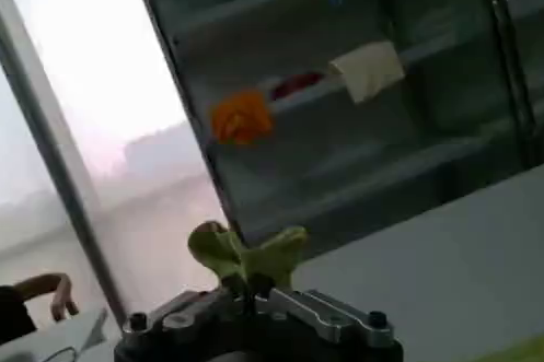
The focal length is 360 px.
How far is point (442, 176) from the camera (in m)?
1.567
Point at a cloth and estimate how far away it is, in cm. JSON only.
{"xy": [370, 68], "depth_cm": 117.4}
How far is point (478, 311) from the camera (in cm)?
38.4
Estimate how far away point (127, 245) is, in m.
1.807
